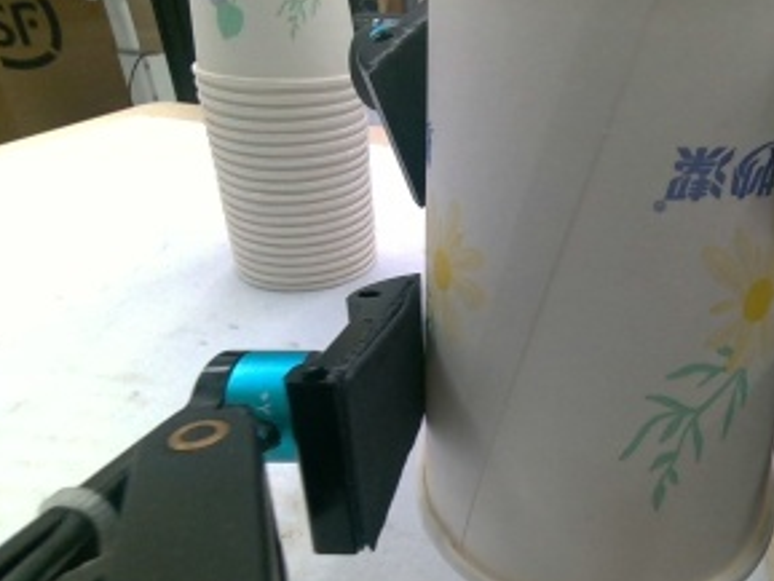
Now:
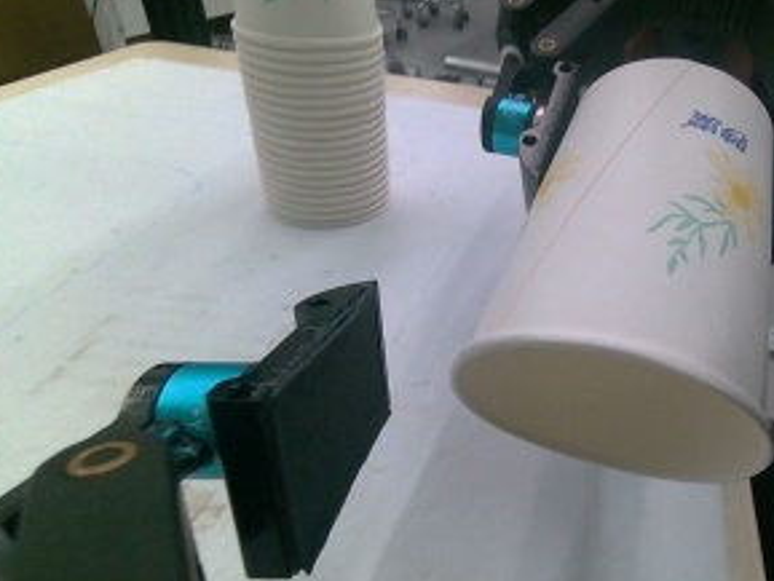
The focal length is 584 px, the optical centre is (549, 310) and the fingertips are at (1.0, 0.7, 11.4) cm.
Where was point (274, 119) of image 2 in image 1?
[239, 169]
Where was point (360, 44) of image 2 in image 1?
[331, 84]
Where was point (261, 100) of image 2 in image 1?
[224, 149]
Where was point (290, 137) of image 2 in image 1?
[257, 190]
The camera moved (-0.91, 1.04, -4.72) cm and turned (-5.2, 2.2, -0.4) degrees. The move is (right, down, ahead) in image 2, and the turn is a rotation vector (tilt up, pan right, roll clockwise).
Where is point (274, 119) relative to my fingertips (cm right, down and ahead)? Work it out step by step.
Same point in image 1: (239, 169)
Lens distortion: small
With the camera's turn undone = (239, 169) rotated by (5.2, -2.2, 0.4) degrees = (202, 105)
Shift in x = 202 - 274 = -72 px
Pixels from centre = 202 - 549 = -347 px
Depth = (focal length * move right - pixels from centre * move ahead) / shift = (584 * (-0.91) - (-347) * (-4.72)) / (-72) = (-531.44 - 1637.84) / (-72) = -2169.28 / (-72) = 30.1 cm
Right of the camera: about -14.3 cm
Down from the camera: about -10.0 cm
From the fingertips = (right, down, depth) - fingertips = (-14.3, -10.0, 30.1) - (1.0, 0.7, 11.4) = (-15.3, -10.7, 18.7) cm
If I closed now, would that point be between the fingertips? no
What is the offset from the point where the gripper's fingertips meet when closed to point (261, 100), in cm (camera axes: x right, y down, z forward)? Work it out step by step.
Same point in image 1: (224, 149)
Lens distortion: small
With the camera's turn undone = (224, 149) rotated by (5.2, -2.2, 0.4) degrees = (185, 83)
Shift in x = 185 - 261 = -76 px
Pixels from centre = 185 - 549 = -364 px
Depth = (focal length * move right - pixels from centre * move ahead) / shift = (584 * (-0.91) - (-364) * (-4.72)) / (-76) = (-531.44 - 1718.08) / (-76) = -2249.52 / (-76) = 29.6 cm
Right of the camera: about -14.8 cm
Down from the camera: about -10.8 cm
From the fingertips = (right, down, depth) - fingertips = (-14.8, -10.8, 29.6) - (1.0, 0.7, 11.4) = (-15.8, -11.5, 18.2) cm
If I closed now, would that point be between the fingertips? no
